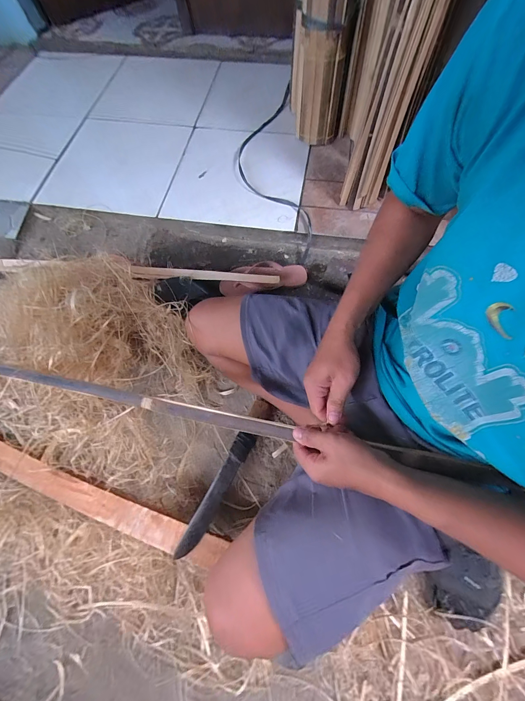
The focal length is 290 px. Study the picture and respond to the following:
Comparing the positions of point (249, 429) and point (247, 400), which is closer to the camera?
point (249, 429)

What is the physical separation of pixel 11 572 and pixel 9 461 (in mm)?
199

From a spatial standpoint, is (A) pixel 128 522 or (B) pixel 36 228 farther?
(B) pixel 36 228

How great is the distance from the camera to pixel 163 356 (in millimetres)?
680

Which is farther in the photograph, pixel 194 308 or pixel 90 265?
pixel 90 265

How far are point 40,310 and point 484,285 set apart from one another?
77.0 centimetres

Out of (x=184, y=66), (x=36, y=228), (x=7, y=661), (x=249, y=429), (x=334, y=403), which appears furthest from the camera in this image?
(x=184, y=66)

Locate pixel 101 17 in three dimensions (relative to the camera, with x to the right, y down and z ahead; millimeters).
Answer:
(-656, -1356, 1097)

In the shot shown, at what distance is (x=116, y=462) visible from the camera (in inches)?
24.92

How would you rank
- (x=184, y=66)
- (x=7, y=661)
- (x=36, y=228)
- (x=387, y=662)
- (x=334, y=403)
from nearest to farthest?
(x=334, y=403) < (x=387, y=662) < (x=7, y=661) < (x=36, y=228) < (x=184, y=66)

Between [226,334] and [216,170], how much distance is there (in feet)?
2.082

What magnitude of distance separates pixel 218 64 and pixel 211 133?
44.0 centimetres

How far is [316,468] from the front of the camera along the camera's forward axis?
1.251 feet

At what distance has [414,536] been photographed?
1.201 feet

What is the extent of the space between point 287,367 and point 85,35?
5.410ft

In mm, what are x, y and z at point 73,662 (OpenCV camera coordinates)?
(-336, 553, 573)

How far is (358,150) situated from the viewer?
66.1 centimetres

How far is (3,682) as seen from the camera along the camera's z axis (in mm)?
566

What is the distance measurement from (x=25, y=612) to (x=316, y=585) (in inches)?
23.00

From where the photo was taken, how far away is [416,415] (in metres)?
0.375

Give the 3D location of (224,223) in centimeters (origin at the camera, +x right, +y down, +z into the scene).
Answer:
(-10.7, -36.7, 80.0)

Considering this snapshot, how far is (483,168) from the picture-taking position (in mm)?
213

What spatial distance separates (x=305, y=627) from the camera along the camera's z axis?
1.183 ft
